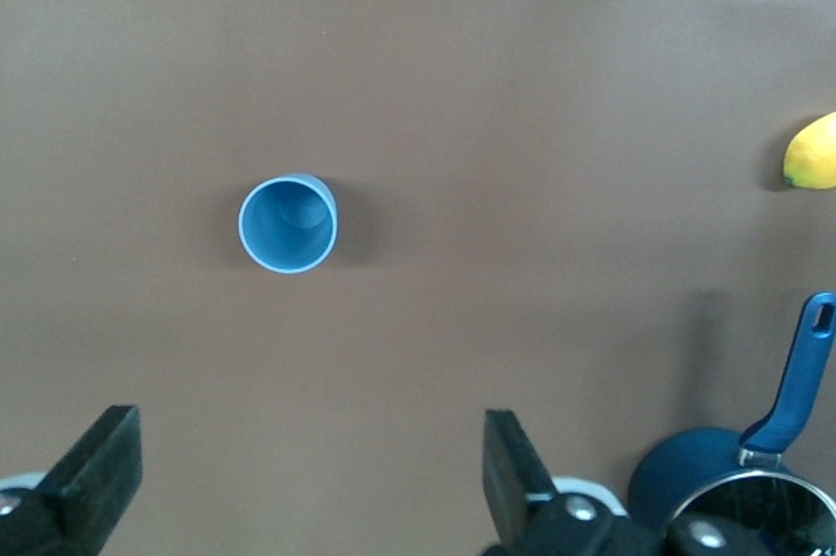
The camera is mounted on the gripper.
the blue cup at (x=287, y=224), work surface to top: 10 cm.
